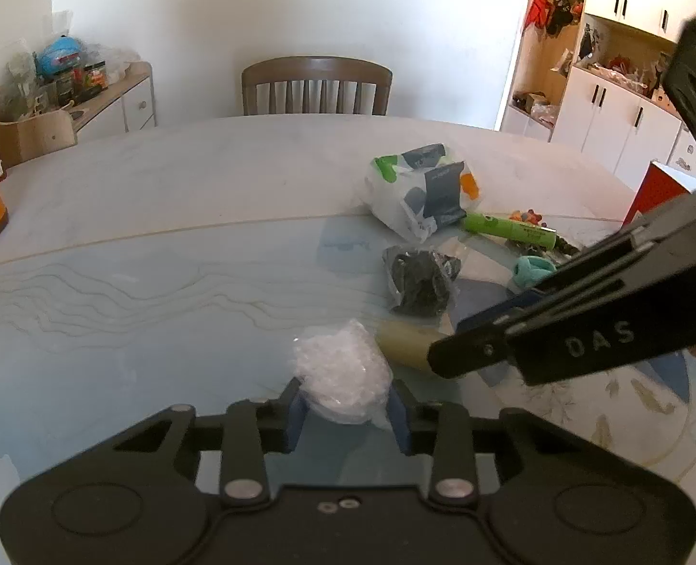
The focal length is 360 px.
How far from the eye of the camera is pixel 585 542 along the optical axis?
0.036 metres

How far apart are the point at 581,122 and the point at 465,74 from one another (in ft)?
4.899

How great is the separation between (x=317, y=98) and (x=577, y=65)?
7.187ft

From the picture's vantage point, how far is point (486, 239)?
0.300 meters

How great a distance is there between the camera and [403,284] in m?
0.222

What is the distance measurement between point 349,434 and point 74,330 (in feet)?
0.628

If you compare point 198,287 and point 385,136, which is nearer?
point 198,287

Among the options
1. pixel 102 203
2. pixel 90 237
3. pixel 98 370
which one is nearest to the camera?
pixel 98 370

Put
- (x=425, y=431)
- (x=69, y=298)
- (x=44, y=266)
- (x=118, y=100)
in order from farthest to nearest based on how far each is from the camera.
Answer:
(x=118, y=100), (x=44, y=266), (x=69, y=298), (x=425, y=431)

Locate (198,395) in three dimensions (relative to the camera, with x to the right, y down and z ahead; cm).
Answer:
(-7.8, 5.8, 16.9)

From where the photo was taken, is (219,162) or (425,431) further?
(219,162)

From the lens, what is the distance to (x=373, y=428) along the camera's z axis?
165mm

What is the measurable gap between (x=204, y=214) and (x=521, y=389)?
27.9 cm

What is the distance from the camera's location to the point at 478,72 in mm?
1137

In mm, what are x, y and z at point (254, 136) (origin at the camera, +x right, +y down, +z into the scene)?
(-122, -193, 434)

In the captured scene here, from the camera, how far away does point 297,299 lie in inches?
8.91

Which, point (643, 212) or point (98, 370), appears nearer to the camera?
point (98, 370)

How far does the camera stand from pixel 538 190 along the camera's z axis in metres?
0.406

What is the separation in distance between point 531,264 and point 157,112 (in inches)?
47.25

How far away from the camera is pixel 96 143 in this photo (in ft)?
1.428

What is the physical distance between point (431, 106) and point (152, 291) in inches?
50.46

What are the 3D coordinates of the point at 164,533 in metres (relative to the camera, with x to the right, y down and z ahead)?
(-0.030, 0.040, 0.042)

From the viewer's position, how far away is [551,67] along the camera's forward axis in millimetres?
2266
